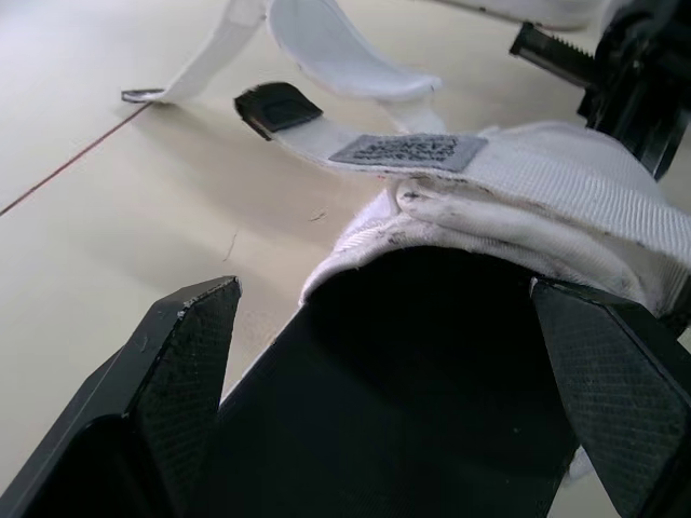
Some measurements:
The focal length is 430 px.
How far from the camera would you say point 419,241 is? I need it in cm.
Estimated at 10.2 cm.

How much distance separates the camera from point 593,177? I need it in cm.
Its depth is about 9.5 cm.

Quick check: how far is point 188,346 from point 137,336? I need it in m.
It's about 0.008 m.

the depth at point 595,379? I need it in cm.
Depth: 7.4 cm.

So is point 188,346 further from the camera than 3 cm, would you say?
yep

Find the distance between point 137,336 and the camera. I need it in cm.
Close to 6.7 cm.

